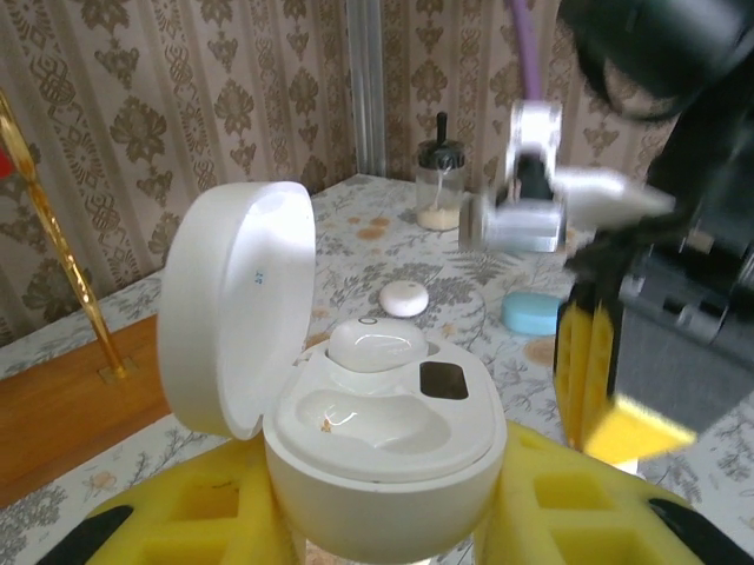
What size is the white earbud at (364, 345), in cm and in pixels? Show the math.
Actual size ≈ 1.9 cm
Edge pixels: (329, 345), (428, 345)
Size in pixels = 428 − 329 = 99 px
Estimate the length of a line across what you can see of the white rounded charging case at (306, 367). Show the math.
Actual size ≈ 5.7 cm
Edge pixels: (174, 239), (471, 528)
Size in pixels = √((471 − 174)² + (528 − 239)²) = 414 px
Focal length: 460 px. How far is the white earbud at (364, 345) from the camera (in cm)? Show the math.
Distance from the camera = focal length × actual size ÷ size in pixels = 460 × 1.9 ÷ 99 = 8.8 cm
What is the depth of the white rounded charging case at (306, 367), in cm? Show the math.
Distance from the camera = focal length × actual size ÷ size in pixels = 460 × 5.7 ÷ 414 = 6.3 cm
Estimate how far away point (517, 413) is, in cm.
34.2
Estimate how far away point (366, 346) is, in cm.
8.5
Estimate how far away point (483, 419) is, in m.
0.070
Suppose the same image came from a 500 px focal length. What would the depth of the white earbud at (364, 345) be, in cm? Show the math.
Distance from the camera = focal length × actual size ÷ size in pixels = 500 × 1.9 ÷ 99 = 9.6 cm
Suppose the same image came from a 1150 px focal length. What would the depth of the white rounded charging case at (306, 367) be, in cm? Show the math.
Distance from the camera = focal length × actual size ÷ size in pixels = 1150 × 5.7 ÷ 414 = 15.8 cm
